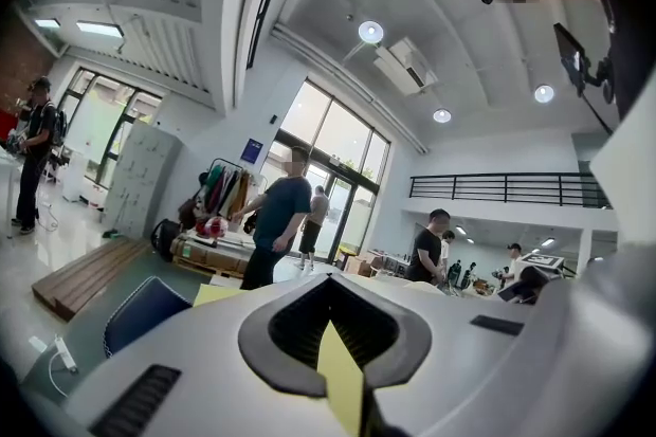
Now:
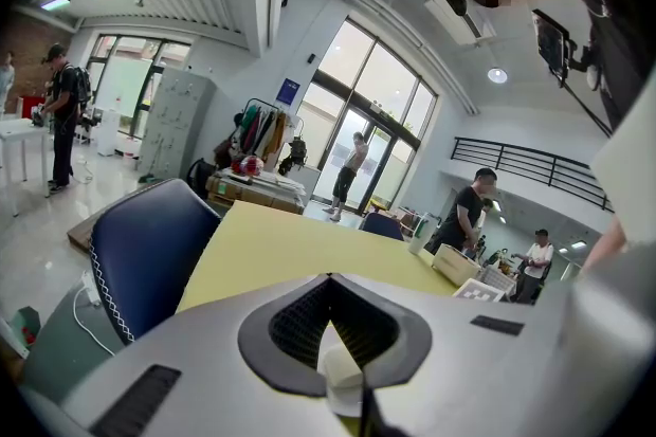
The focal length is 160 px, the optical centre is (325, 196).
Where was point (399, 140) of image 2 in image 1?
[359, 187]
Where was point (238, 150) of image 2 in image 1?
[202, 210]
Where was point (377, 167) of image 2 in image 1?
[341, 215]
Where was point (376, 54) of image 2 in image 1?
[332, 111]
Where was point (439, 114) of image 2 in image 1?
[393, 159]
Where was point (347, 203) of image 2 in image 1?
[317, 254]
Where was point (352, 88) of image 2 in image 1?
[312, 144]
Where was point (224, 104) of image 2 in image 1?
[190, 162]
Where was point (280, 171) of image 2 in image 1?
[246, 230]
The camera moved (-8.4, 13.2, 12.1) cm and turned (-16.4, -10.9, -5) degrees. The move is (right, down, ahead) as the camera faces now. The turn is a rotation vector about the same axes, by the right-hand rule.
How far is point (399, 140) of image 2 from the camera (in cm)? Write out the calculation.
In image 1: (359, 187)
Lens distortion: small
With the camera's turn undone = (359, 187) rotated by (16.4, 10.9, 5) degrees = (399, 142)
Parallax in y = 142 - 140 = 2 px, too small to triangulate
Estimated depth ≈ 400.5 cm
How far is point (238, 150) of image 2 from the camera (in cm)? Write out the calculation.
In image 1: (202, 210)
Lens distortion: too large to triangulate
Estimated depth ≈ 222.3 cm
